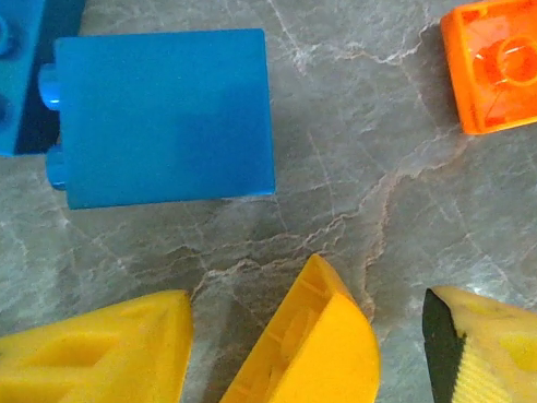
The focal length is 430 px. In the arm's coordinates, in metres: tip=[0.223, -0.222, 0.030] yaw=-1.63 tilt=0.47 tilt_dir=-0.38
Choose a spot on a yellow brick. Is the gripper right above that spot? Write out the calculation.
Yellow brick: at (305, 358)
Going straight down, the gripper lands at: (304, 310)
Error right in the image ≈ -0.002 m
Error up in the image ≈ -0.006 m
Image right, in the arm's axes = (cos(yaw), sin(yaw)) = (cos(-1.63), sin(-1.63)) = (-0.059, -0.998)
Image up, in the arm's axes = (-sin(yaw), cos(yaw)) = (0.998, -0.059)
Move = error right * image right + error up * image up = -0.002 * (-0.059, -0.998) + (-0.006) * (0.998, -0.059) = (-0.006, 0.002) m
Target = tip + move = (0.223, -0.222) + (-0.006, 0.002) = (0.217, -0.220) m
Distance to move = sqrt((-0.006)^2 + 0.002^2) = 0.006 m
Lined up (within 0.02 m)? 0.006 < 0.02, so yes
